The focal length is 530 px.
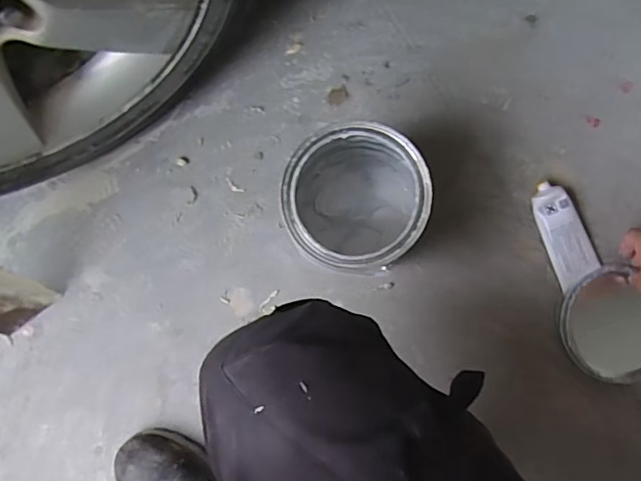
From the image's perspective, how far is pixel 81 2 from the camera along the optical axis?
0.48 m

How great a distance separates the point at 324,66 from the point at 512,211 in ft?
1.01

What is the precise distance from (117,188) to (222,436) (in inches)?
16.33

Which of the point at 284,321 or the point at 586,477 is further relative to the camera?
the point at 586,477

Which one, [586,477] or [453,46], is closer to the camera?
[586,477]

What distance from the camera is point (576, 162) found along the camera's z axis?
2.143 feet

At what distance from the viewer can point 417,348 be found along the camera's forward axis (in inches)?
25.74

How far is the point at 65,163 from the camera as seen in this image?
0.66 m

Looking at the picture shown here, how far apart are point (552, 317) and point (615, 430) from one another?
14.9cm

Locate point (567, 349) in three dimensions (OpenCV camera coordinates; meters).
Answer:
(0.297, 0.131, 0.620)

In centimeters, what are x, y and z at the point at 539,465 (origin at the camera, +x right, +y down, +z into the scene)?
(26.2, 26.9, 61.9)

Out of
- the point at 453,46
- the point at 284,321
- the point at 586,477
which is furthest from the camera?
the point at 453,46

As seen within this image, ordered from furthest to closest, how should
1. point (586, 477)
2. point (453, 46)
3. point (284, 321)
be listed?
point (453, 46), point (586, 477), point (284, 321)

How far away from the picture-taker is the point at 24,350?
70.9cm

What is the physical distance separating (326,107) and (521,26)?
0.906ft

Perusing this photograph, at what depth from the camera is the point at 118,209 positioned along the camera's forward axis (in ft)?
2.35

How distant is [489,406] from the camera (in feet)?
2.09

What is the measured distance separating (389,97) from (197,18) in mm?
254

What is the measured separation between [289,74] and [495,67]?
0.887 ft

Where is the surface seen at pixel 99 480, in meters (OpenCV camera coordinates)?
(-0.275, 0.299, 0.682)

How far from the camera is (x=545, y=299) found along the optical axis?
638 millimetres

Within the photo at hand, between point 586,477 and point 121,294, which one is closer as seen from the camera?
point 586,477

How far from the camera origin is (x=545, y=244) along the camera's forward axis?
64.0 cm
